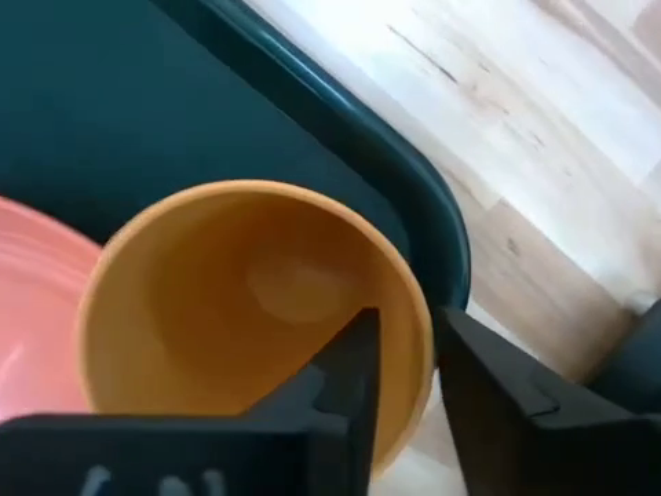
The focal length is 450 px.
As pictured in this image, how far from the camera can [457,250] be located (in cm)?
18.3

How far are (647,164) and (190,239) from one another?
0.642ft

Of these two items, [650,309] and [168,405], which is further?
[650,309]

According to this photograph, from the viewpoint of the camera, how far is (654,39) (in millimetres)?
182

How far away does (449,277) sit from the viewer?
0.19 m

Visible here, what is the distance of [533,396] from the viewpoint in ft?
0.21

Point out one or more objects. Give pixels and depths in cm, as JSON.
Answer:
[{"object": "tray", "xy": [376, 178], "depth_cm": 19.2}]

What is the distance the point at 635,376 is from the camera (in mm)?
180

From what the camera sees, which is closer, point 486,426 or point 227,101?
point 486,426

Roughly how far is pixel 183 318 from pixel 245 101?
0.325 ft

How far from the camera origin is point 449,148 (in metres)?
0.19

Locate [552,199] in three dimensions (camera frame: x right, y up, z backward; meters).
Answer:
(0.101, 0.022, -0.195)

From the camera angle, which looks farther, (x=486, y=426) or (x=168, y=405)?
(x=168, y=405)

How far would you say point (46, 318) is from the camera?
0.20m

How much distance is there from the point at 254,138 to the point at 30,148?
0.310ft

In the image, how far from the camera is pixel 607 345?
8.03 inches

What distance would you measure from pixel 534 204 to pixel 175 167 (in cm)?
16.0

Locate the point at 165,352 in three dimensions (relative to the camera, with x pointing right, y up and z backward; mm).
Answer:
(-47, -30, -131)
